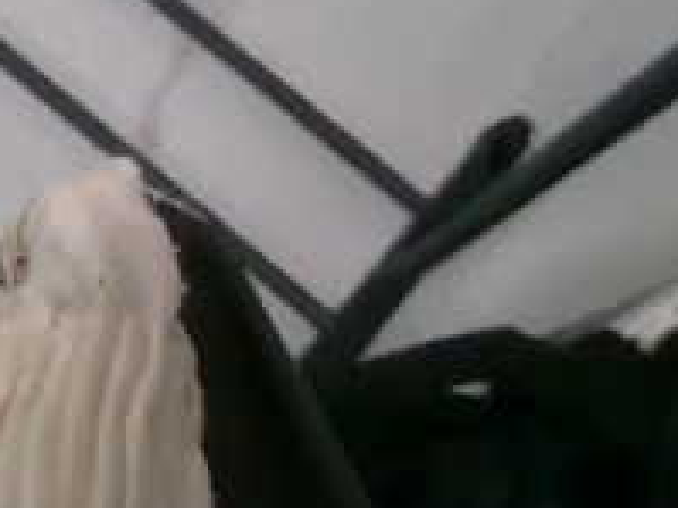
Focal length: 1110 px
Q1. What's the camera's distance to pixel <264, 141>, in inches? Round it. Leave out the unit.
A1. 40

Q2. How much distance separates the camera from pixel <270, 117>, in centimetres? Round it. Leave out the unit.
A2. 102

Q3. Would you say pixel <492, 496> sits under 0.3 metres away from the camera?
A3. No.

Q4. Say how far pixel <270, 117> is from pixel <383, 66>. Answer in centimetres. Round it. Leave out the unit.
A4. 13

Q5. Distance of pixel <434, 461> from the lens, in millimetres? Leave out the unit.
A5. 497

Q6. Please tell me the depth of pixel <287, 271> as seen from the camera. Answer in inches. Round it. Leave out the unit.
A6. 38

